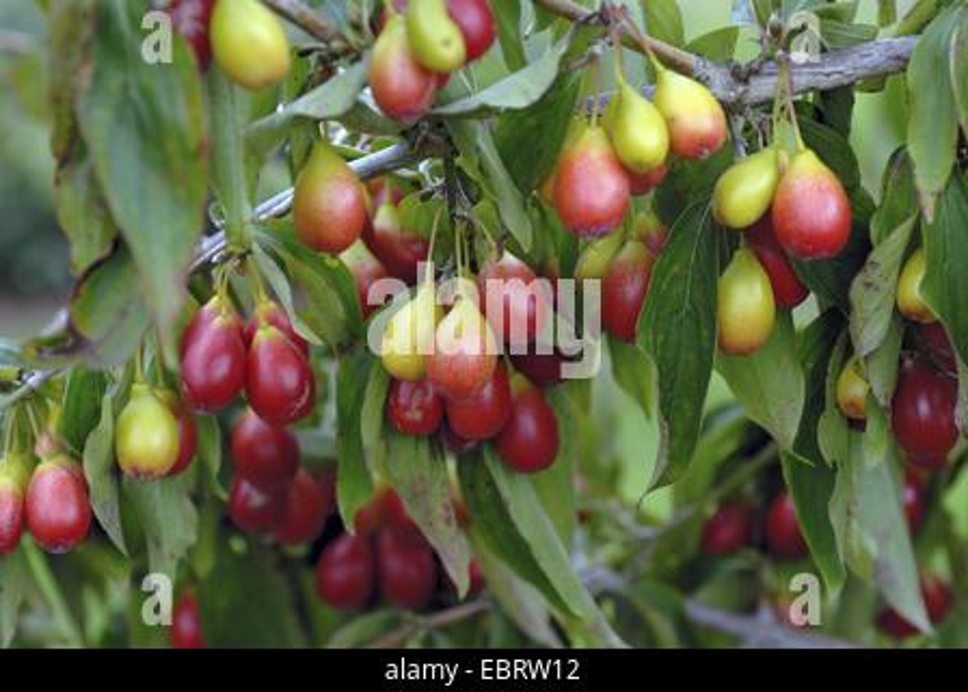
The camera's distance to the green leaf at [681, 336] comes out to 439 mm.
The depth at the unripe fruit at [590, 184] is 408 mm.
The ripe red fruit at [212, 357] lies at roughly 442 mm from the camera.
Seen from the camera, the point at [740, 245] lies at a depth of 441 mm.
